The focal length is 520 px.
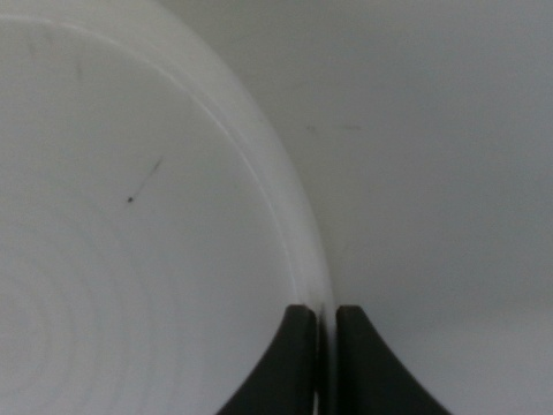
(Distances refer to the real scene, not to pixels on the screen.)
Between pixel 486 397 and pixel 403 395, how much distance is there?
51 mm

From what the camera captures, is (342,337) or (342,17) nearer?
(342,337)

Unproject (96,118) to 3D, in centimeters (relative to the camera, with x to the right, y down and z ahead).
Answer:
(-4.4, -2.2, 13.0)

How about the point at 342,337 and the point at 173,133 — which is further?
the point at 173,133

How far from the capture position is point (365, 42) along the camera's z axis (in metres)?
0.122

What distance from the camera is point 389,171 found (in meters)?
0.122

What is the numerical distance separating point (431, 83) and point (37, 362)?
0.120 meters

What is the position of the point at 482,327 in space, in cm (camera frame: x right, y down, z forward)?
(4.7, 2.8, 11.9)

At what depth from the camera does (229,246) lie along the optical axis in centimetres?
12.7

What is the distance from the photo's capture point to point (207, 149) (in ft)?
0.417

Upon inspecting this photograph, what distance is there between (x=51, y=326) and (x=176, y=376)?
3.5 centimetres

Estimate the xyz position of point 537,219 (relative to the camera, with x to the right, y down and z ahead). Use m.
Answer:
(0.059, 0.003, 0.116)

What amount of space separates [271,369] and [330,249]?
43 mm

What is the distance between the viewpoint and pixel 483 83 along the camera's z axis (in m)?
0.118

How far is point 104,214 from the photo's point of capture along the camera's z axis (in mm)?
131

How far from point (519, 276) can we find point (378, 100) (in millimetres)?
51

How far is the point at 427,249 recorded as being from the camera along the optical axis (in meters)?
0.121

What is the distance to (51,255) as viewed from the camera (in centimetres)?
13.4

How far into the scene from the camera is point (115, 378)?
0.437 feet
